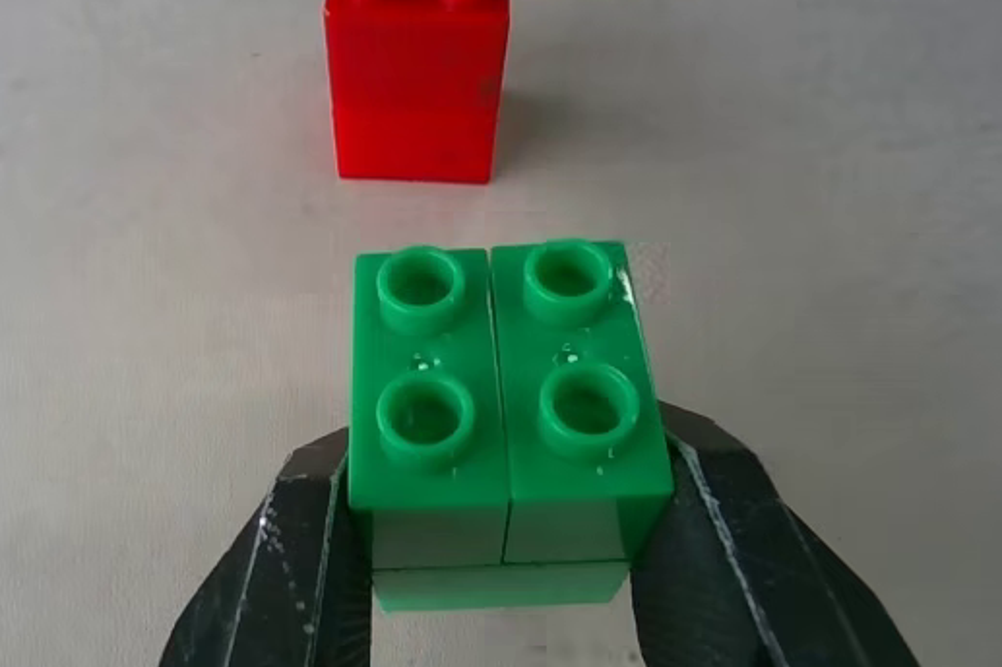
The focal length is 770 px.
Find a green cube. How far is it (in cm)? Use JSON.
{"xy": [514, 410], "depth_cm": 8.1}
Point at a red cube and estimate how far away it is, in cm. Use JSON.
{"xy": [417, 53], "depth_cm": 13.3}
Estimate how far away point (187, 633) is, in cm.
6.5
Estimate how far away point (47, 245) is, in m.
0.143
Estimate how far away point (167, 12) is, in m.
0.175
